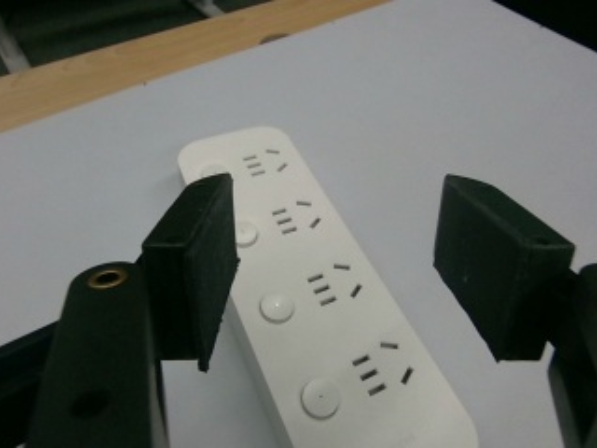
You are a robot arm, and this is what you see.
Input: So how far is the spot at (60, 38) from the strip at (323, 297) in inches? A rough figure will do. Digits only.
Output: 76
Input: Compute the norm of the vector from the spot at (334, 139) to the spot at (4, 335). [inches] A rough figure will do. Digits only.
Output: 9
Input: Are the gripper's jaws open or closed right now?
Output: They are open.
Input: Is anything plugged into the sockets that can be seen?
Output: No, nothing is.
Input: How much farther away does the spot at (334, 139) sit than the strip at (323, 297) in inches? A rough figure will do. Digits only.
Output: 4
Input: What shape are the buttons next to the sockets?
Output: The buttons are round.
